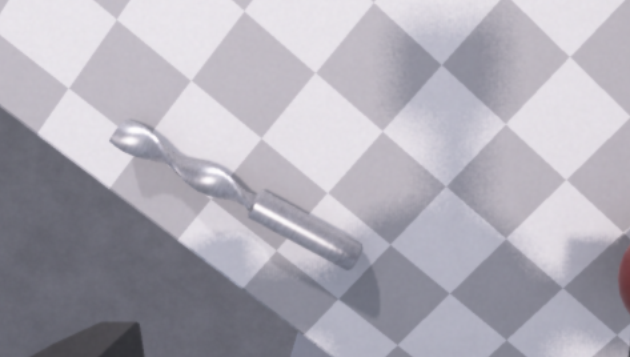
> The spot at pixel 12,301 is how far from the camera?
1.19 metres
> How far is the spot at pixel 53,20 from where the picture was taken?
0.23 metres
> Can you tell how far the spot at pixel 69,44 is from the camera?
0.23 metres
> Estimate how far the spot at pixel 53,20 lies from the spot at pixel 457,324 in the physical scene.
0.18 metres
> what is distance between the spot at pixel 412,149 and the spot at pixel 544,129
0.05 metres
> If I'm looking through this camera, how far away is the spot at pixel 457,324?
0.24 metres
